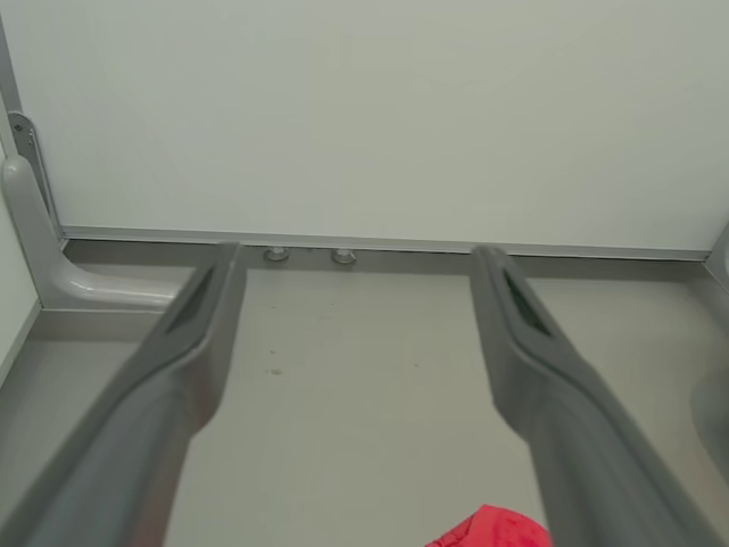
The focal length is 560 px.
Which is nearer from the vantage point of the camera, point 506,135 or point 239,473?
point 239,473

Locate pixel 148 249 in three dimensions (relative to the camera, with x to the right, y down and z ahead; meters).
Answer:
(-0.315, -0.035, 0.796)

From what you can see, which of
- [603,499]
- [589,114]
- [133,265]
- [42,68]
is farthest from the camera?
[133,265]

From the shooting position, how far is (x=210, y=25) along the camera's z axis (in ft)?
1.815

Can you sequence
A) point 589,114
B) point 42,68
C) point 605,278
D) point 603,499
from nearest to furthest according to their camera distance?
point 603,499, point 42,68, point 589,114, point 605,278

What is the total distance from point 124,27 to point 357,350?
462mm

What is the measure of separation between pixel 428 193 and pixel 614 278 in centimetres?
38.0

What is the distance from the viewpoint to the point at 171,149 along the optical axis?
25.21 inches

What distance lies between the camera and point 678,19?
609mm

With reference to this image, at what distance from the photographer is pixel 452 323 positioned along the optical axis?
77.5cm

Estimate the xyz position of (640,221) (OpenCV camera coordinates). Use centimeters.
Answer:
(39.3, -7.5, 79.5)

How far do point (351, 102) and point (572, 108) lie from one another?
0.270 meters

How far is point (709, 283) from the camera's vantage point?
909mm

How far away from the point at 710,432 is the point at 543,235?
0.313 metres

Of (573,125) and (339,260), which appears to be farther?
(339,260)

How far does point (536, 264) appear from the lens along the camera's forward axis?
0.906m

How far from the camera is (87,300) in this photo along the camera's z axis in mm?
599

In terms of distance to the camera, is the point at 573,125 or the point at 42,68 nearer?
the point at 42,68

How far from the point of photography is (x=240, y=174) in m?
0.674

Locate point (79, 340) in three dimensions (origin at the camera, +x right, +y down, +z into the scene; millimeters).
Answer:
(-350, 83, 669)

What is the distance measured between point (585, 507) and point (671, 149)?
0.775m

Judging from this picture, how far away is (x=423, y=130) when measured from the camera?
663mm

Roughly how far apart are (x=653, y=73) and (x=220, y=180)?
1.761 feet
